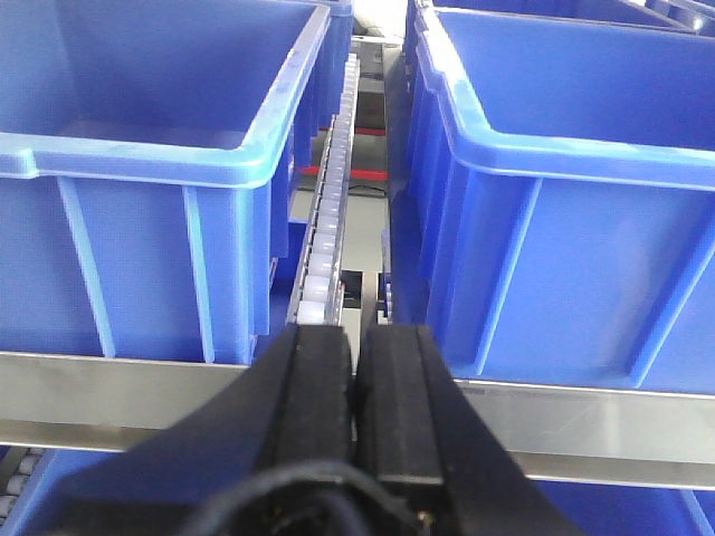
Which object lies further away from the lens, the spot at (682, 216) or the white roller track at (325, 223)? the white roller track at (325, 223)
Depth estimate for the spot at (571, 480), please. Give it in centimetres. 41.5 centimetres
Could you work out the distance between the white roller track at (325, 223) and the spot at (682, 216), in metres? 0.337 metres
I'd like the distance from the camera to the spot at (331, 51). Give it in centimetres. 60.7 centimetres
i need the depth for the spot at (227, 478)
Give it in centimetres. 6.5 centimetres
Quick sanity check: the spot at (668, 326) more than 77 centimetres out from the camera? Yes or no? no
